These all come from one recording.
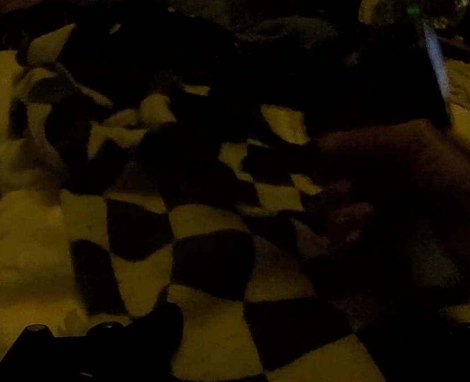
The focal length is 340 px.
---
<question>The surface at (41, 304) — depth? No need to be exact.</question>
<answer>14 cm</answer>
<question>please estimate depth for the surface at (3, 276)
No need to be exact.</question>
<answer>13 cm</answer>
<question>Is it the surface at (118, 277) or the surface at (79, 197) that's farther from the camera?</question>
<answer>the surface at (79, 197)</answer>
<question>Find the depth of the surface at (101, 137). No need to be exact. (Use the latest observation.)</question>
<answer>22 cm</answer>
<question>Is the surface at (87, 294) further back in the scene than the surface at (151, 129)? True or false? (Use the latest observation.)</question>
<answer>false</answer>
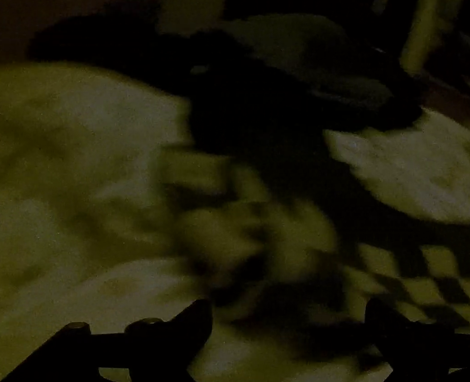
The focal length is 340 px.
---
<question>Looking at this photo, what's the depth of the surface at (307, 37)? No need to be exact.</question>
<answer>69 cm</answer>
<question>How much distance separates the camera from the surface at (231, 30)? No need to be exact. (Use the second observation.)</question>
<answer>63 cm</answer>
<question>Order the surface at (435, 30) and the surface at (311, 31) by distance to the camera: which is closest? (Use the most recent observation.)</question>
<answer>the surface at (311, 31)</answer>
